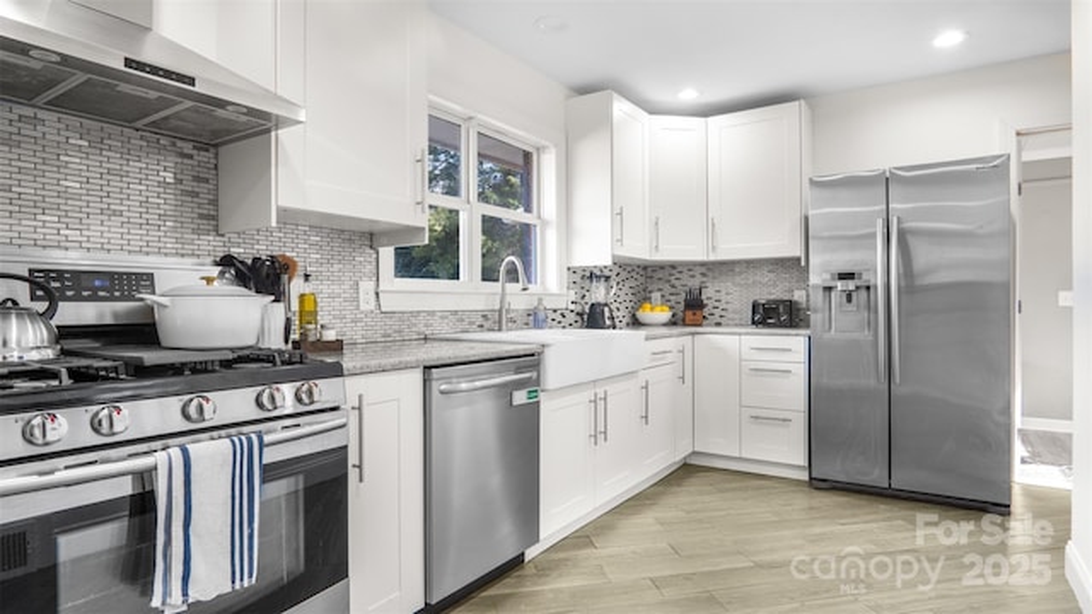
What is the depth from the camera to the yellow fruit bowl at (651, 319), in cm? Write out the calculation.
Edge pixels: (635, 317), (672, 317)
True size across the line of sight ~ 26.1 cm
Size in the image = 672 - 635 = 37 px
Focal length ~ 610 px
Distance from the camera = focal length * true size / size in the image = 610 * 26.1 / 37 = 430.3 cm
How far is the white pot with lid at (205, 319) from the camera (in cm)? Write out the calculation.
Edge pixels: (138, 297), (271, 297)
True size across the line of sight ~ 34.2 cm
Size in the image = 271 - 138 = 133 px
Distance from the camera = focal length * true size / size in the image = 610 * 34.2 / 133 = 156.9 cm
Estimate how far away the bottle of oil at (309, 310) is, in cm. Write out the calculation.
Edge pixels: (308, 273), (308, 341)
True size across the line of sight ~ 24.3 cm
Size in the image = 341 - 273 = 68 px
Distance from the camera = focal length * true size / size in the image = 610 * 24.3 / 68 = 218.0 cm
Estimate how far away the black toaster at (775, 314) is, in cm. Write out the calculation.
Edge pixels: (751, 313), (793, 313)
True size across the line of sight ~ 28.2 cm
Size in the image = 793 - 751 = 42 px
Distance from the camera = focal length * true size / size in the image = 610 * 28.2 / 42 = 409.6 cm
